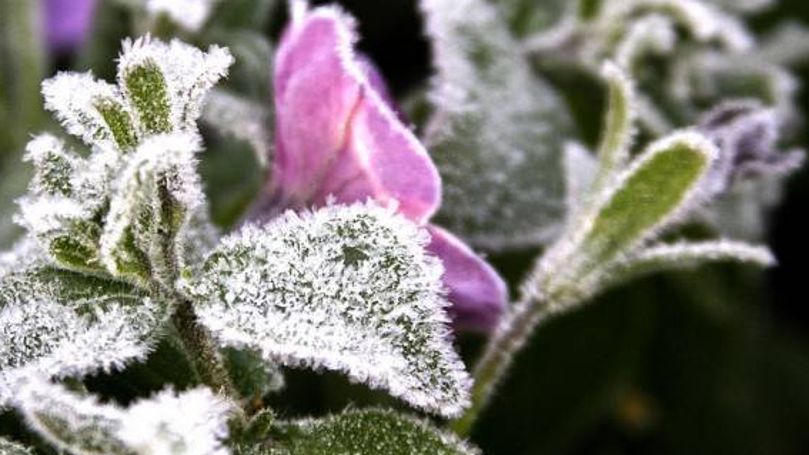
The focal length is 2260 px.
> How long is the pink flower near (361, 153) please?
approximately 0.030 metres
